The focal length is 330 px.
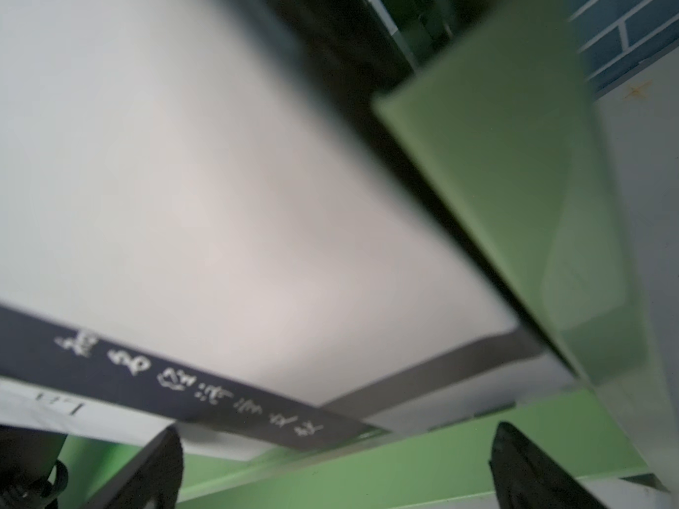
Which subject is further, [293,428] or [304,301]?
[293,428]

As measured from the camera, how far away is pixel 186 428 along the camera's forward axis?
8.8 cm

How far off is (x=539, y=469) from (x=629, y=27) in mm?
501

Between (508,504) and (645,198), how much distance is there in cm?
36.5

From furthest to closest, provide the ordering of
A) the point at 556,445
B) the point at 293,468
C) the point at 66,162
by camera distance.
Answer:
1. the point at 556,445
2. the point at 293,468
3. the point at 66,162

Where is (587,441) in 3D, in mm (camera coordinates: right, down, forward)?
(130, 92, 178)

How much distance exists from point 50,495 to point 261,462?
0.390 feet

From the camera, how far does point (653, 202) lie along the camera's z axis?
1.054ft

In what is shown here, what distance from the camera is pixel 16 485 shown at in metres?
0.136

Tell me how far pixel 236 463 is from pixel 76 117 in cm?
12.7

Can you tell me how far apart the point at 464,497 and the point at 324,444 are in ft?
0.519

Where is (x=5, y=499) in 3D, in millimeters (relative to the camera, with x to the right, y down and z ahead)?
(-139, 95, 134)

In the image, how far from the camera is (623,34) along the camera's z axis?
15.10 inches

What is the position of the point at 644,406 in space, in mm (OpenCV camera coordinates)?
(72, 34, 81)

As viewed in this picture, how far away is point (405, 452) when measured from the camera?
23.9 cm

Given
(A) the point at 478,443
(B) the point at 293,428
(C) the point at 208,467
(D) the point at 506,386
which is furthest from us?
(A) the point at 478,443

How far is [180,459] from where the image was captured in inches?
3.60

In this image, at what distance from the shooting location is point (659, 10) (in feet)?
1.211

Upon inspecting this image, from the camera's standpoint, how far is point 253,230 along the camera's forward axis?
3.8 cm

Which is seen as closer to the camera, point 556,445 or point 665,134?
point 556,445

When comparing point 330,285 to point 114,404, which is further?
point 114,404

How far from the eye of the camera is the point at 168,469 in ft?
0.278

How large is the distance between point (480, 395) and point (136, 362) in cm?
6.7
